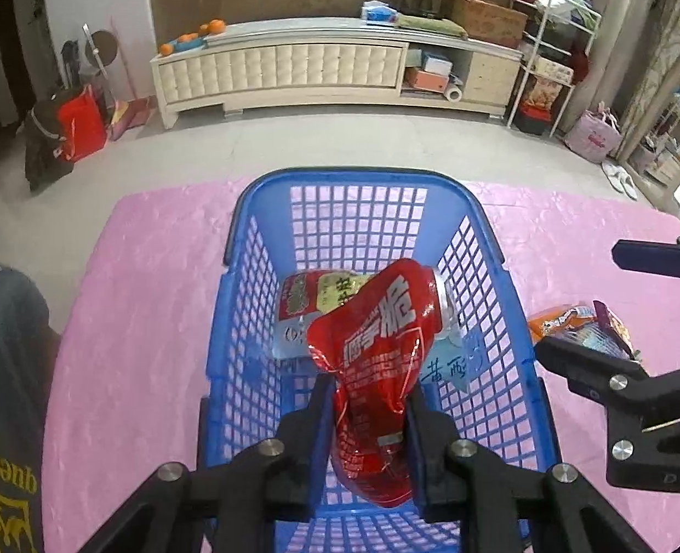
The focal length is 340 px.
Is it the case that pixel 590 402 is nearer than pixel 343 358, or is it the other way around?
pixel 343 358

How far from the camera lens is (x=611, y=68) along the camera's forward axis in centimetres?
107.5

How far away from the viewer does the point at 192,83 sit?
122.3 cm

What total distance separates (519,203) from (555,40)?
4.649ft

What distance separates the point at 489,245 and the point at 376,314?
14.3cm

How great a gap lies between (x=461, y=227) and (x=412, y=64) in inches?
56.95

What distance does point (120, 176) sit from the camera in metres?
1.178

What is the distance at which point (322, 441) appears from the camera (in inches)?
3.24

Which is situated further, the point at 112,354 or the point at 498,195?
the point at 498,195

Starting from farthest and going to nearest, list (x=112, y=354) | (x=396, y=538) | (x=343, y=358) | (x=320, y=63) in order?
(x=320, y=63) > (x=112, y=354) > (x=396, y=538) > (x=343, y=358)

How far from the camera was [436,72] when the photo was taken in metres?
1.315

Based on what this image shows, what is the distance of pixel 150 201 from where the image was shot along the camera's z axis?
419mm

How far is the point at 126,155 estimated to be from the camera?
1.274 metres

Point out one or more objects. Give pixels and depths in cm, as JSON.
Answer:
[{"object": "pale blue note", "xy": [451, 365], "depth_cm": 22.0}, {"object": "red snack pouch", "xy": [381, 361], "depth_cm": 9.9}, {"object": "blue basket", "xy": [244, 278], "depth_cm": 21.4}]

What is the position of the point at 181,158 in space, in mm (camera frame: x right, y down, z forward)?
(-661, -494, 1227)

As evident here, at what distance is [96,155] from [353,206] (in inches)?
68.01

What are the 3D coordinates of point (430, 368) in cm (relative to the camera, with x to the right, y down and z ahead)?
(6.4, 6.5, 22.6)

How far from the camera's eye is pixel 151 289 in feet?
1.089
